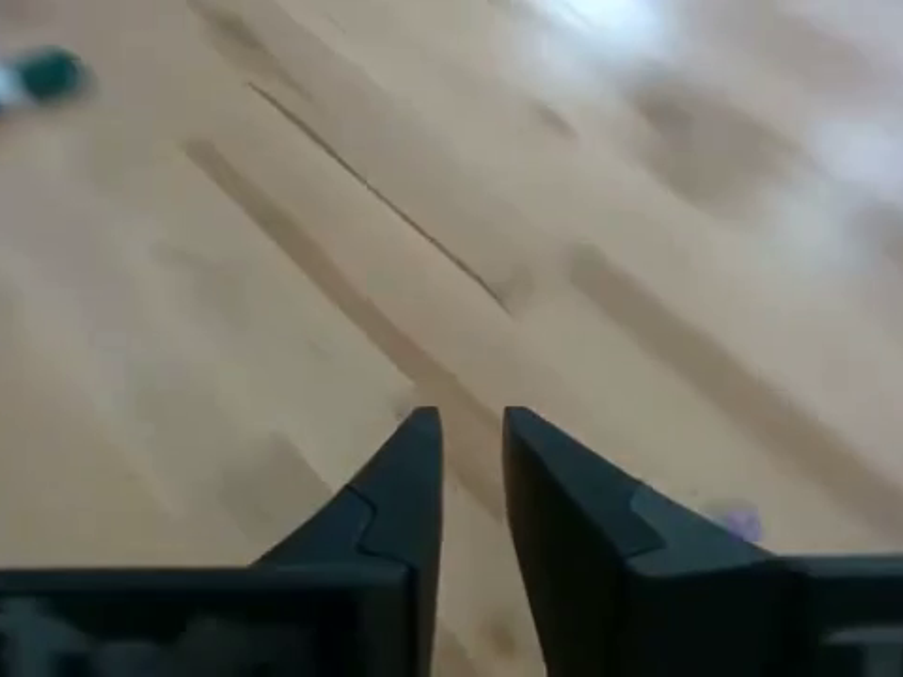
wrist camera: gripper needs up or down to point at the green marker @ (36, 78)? Shift up, then it points at the green marker @ (36, 78).
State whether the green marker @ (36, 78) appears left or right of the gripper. The green marker @ (36, 78)? left.
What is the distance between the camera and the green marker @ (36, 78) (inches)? The depth is 10.7 inches.
